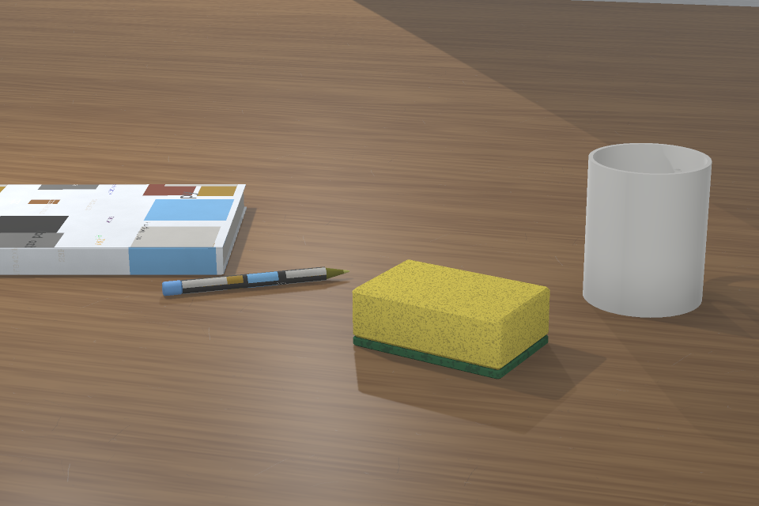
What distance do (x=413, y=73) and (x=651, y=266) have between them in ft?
2.758

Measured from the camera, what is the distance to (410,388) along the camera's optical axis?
2.893 ft

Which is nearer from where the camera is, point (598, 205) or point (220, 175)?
point (598, 205)

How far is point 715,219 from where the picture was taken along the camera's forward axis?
1.203m

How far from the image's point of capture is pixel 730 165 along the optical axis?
1.363 metres

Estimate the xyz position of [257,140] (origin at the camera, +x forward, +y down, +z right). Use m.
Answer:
(1.466, -0.116, -0.125)

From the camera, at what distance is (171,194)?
1209 mm

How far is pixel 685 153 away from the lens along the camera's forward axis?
102.3 centimetres

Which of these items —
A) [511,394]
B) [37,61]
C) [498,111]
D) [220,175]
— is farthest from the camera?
[37,61]

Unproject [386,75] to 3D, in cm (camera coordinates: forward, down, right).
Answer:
(176.7, -21.9, 0.8)

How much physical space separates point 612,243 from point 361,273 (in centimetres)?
19.9

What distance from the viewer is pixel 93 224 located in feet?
3.710

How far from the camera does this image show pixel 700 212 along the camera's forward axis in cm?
98.2

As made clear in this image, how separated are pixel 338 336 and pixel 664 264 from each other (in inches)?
9.00

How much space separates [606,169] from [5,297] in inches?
17.32

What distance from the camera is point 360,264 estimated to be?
110.1 centimetres

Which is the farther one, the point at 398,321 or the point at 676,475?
the point at 398,321
